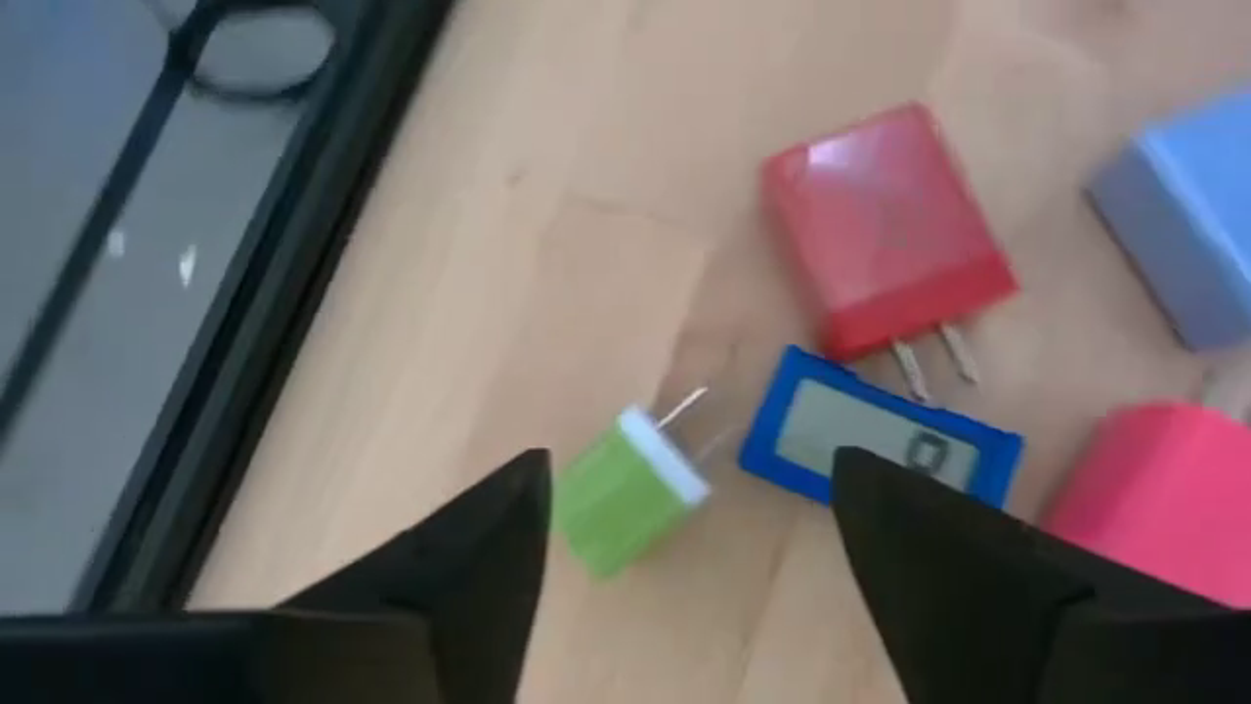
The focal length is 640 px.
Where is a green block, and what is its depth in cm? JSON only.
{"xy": [626, 489], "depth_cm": 14.5}
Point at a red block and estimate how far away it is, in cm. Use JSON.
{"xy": [884, 225], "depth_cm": 15.0}
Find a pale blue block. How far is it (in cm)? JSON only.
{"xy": [1183, 196], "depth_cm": 14.8}
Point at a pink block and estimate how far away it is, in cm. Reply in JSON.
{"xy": [1154, 499], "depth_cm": 12.9}
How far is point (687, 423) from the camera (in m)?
0.175
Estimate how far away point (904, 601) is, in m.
0.083
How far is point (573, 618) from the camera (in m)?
0.170
